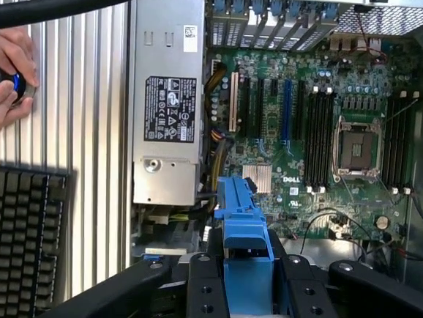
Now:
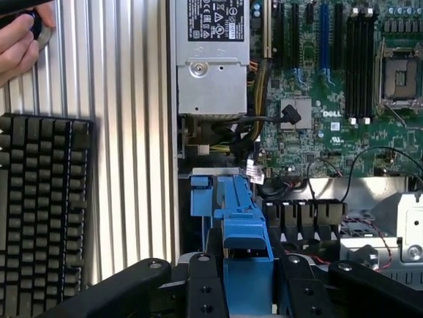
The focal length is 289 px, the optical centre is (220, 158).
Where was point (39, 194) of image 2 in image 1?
[15, 242]
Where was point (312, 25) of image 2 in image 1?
[276, 97]
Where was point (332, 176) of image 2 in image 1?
[288, 237]
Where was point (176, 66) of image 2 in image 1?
[132, 162]
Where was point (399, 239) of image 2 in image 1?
hidden
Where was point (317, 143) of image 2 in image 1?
[276, 206]
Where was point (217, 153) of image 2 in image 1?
[176, 223]
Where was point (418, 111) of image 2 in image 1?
[371, 180]
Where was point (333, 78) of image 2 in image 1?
[293, 147]
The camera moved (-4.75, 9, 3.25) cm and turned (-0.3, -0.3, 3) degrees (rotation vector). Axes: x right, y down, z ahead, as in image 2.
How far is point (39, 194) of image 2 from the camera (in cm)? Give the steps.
In image 1: (15, 242)
Lens distortion: small
Without the rotation = (15, 242) rotated by (0.3, 0.3, -3) degrees = (22, 251)
Disparity in y = 251 - 194 = 57 px
Pixels from centre = 251 - 158 = 93 px
Depth = (focal length · move down - pixels from centre · move ahead) / disparity = (289 · 9 - 93 · 3.25) / 57 = (2601 - 302.25) / 57 = 2298.75 / 57 = 40.3 cm
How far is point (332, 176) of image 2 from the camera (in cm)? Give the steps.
In image 1: (288, 237)
Lens distortion: small
Without the rotation = (288, 237) rotated by (0.3, 0.3, -3) degrees = (294, 232)
Disparity in y = 232 - 176 = 56 px
Pixels from centre = 232 - 158 = 74 px
Depth = (focal length · move down - pixels from centre · move ahead) / disparity = (289 · 9 - 74 · 3.25) / 56 = (2601 - 240.5) / 56 = 2360.5 / 56 = 42.2 cm
